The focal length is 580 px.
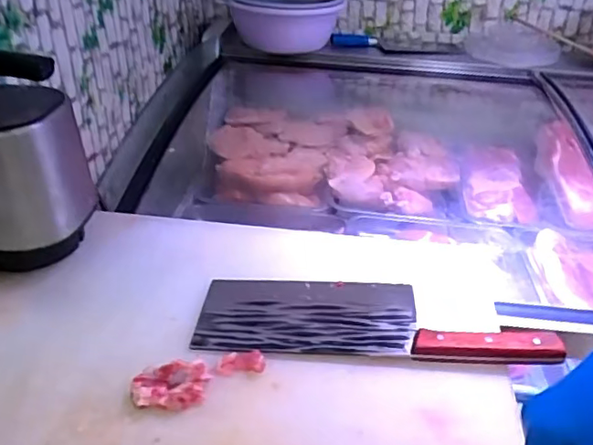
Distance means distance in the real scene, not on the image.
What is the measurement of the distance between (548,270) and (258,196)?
0.586 m

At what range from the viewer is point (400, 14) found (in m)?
1.495

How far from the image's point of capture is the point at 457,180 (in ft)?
4.167

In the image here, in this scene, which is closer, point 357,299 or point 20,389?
point 20,389

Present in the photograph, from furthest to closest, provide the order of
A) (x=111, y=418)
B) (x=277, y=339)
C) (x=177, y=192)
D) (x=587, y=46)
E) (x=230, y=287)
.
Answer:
(x=587, y=46)
(x=177, y=192)
(x=230, y=287)
(x=277, y=339)
(x=111, y=418)

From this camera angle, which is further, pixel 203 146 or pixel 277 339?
pixel 203 146

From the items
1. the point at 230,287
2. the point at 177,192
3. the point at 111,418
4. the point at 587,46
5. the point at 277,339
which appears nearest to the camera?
the point at 111,418

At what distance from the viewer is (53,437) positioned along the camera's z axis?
1.469 feet

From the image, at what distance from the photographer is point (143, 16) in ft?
3.859

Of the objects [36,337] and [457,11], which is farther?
[457,11]

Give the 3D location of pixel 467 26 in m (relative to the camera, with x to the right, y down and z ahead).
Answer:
(0.439, -0.505, 1.464)

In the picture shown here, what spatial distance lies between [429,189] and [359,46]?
406 mm

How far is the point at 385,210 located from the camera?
1.179 m

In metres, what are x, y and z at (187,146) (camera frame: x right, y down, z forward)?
(-0.252, -0.176, 1.353)

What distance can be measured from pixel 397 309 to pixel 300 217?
2.030ft

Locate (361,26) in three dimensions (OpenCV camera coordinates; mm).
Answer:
(171, -517, 1511)

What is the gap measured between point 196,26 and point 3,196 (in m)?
1.035

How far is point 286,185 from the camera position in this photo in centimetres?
120.6

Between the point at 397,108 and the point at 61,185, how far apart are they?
3.244 ft

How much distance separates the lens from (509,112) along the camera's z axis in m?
1.418

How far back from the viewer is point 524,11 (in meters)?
1.444

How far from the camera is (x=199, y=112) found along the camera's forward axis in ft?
4.309
